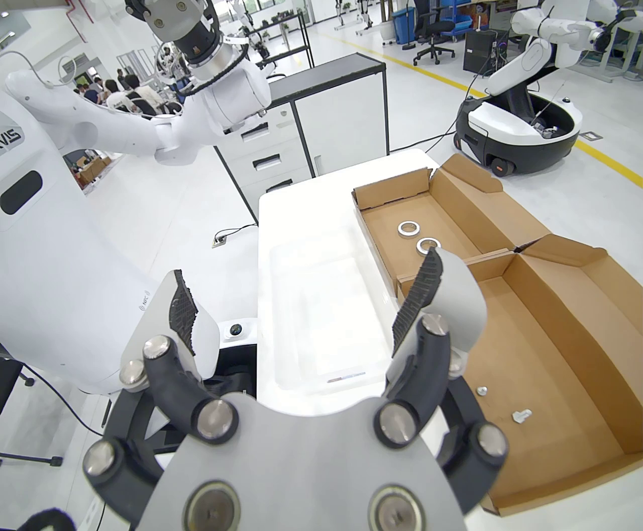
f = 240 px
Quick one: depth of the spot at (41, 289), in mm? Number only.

291

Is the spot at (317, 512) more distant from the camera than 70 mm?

no

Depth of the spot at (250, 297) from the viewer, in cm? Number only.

145

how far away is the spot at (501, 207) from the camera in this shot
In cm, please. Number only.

58

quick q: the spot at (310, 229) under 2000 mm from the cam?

yes

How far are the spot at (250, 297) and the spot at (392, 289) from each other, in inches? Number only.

44

